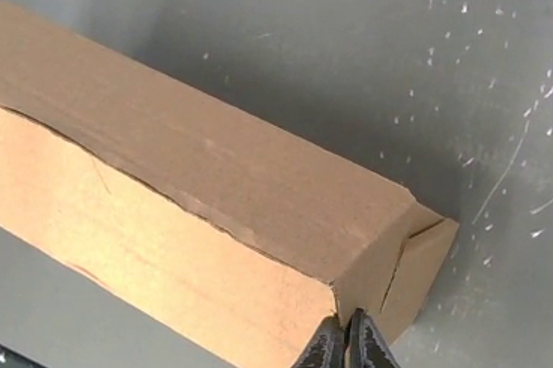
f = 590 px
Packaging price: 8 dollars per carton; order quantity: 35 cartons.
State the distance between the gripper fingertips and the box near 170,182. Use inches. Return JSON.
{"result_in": 2.4}
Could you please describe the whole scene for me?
A long brown cardboard box lies diagonally across a gray surface marked with pale specks and scratches. Its near end has folded flaps, and dark ridged gripper tips are visible at the bottom of the view. One side of the box looks brighter than the top.
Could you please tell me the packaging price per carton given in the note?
The packaging price is 8 dollars per carton.
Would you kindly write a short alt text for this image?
A long brown cardboard box lies on a scuffed gray surface, with dark gripper tips at its end.
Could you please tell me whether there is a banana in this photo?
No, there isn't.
